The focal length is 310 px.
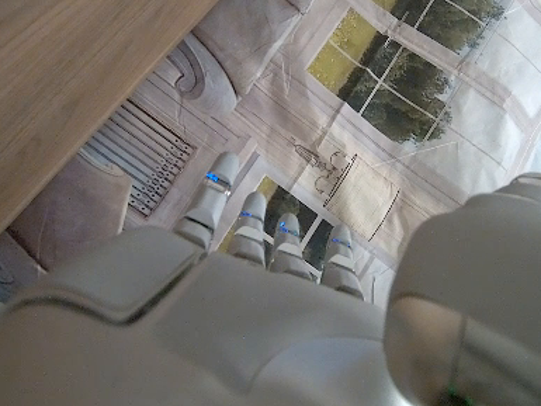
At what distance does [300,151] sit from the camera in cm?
58.0

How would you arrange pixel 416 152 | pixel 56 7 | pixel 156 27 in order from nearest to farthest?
1. pixel 56 7
2. pixel 156 27
3. pixel 416 152

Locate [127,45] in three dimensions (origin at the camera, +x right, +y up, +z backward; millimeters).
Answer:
(-192, 200, -467)

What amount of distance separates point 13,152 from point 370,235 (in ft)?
1.729

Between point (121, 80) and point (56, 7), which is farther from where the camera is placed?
point (121, 80)

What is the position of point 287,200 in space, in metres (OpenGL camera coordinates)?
(0.034, 0.005, -0.580)

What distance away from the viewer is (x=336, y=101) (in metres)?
0.572

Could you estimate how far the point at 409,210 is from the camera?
0.560m

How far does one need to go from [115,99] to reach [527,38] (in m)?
0.740

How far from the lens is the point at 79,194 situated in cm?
54.3

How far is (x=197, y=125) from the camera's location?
57.4 cm

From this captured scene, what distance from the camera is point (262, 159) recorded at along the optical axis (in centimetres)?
58.1

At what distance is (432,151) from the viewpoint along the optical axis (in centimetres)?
54.8

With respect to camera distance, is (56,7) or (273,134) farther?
(273,134)

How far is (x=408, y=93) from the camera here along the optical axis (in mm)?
563

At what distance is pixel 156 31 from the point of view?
1.629ft

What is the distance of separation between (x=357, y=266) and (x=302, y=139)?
242mm

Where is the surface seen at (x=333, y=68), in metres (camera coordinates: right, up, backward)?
(0.122, 0.236, -0.579)

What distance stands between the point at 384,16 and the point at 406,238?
1.319ft

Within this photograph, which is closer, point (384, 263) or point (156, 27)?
point (156, 27)

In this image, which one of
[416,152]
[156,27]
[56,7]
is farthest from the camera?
[416,152]

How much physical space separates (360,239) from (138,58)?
452 millimetres

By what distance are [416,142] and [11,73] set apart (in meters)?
0.570
